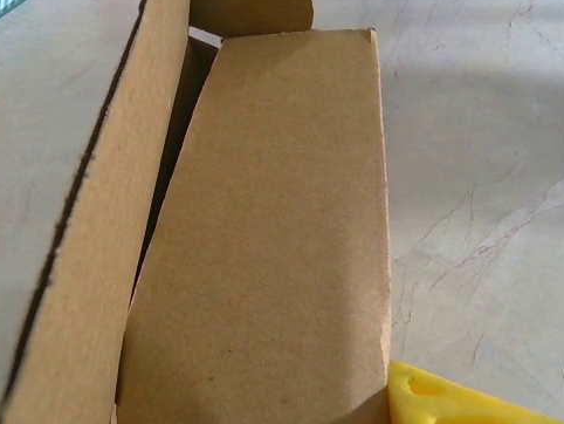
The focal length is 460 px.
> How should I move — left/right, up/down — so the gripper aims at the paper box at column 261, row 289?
Right: 3mm; up: 23mm
